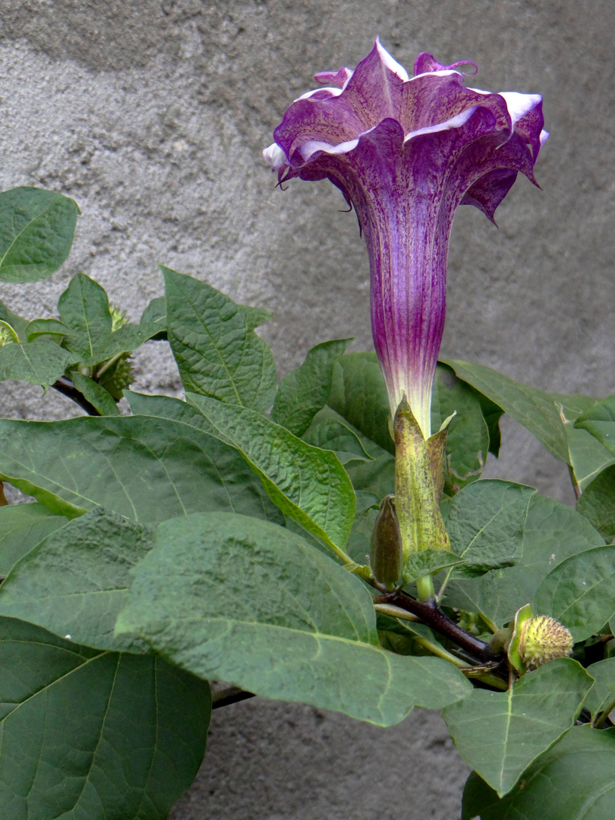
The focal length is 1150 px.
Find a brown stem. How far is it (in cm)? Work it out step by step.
Pixel: (438, 622)
Edge pixels: (383, 591), (497, 658)
Size in pixels = sqrt((497 - 383)**2 + (658 - 591)**2) = 132 px
True size ~ 4.6 cm
Depth = focal length * true size / size in pixels = 1150 * 4.6 / 132 = 40.1 cm
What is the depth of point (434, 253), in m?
0.44
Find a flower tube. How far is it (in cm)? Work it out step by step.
Pixel: (408, 187)
Edge pixels: (378, 42), (424, 436)
Size in pixels = sqrt((424 - 378)**2 + (436 - 42)**2) = 397 px
True size ~ 14.9 cm
Depth = focal length * true size / size in pixels = 1150 * 14.9 / 397 = 43.2 cm
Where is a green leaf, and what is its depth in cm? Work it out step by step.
Pixel: (274, 622)
Edge pixels: (143, 560), (451, 700)
Size in pixels = sqrt((451 - 143)**2 + (700 - 560)**2) = 338 px
True size ~ 9.4 cm
Depth = focal length * true size / size in pixels = 1150 * 9.4 / 338 = 32.0 cm
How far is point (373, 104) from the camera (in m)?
0.41
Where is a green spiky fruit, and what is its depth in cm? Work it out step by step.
Pixel: (544, 641)
Edge pixels: (519, 650), (569, 631)
Size in pixels = sqrt((569 - 519)**2 + (650 - 631)**2) = 53 px
True size ~ 1.8 cm
Depth = focal length * true size / size in pixels = 1150 * 1.8 / 53 = 39.1 cm
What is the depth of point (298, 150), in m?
0.43
